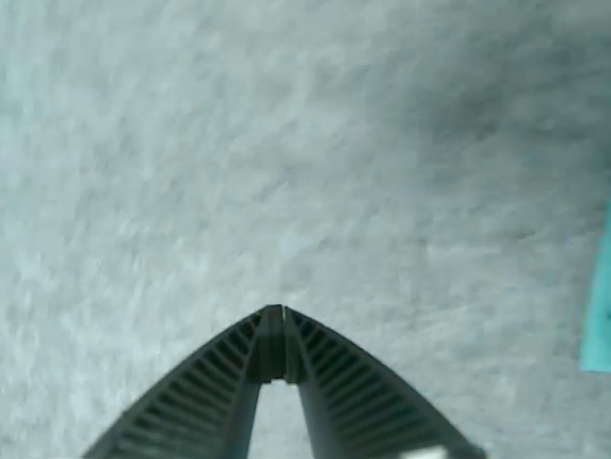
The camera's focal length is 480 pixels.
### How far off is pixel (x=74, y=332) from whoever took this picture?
0.263 metres

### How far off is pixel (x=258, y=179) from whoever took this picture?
0.235 metres

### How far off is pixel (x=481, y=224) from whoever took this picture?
0.222 metres

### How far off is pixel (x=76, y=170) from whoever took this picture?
0.249 metres

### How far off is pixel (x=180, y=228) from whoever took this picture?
0.245 metres

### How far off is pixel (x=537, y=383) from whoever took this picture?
0.229 metres

